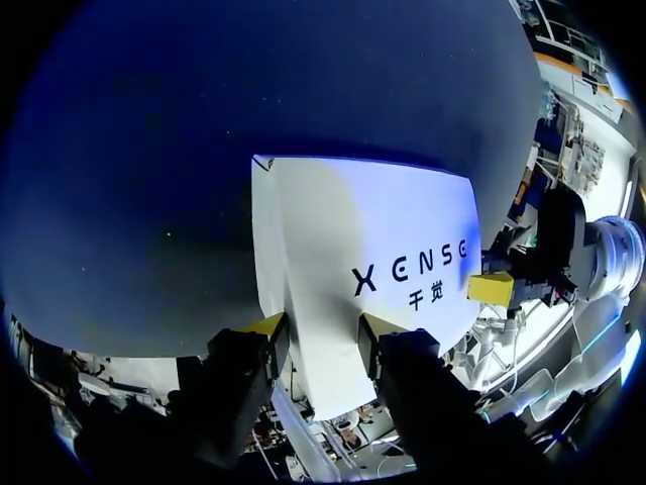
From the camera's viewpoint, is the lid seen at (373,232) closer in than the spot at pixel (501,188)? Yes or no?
Yes.

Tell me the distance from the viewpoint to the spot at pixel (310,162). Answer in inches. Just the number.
3.7

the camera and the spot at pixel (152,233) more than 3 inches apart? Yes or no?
Yes.

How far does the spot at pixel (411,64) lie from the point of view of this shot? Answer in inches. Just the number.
4.8

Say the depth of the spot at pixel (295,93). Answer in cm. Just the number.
11.0

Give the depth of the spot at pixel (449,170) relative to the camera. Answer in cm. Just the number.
21.6

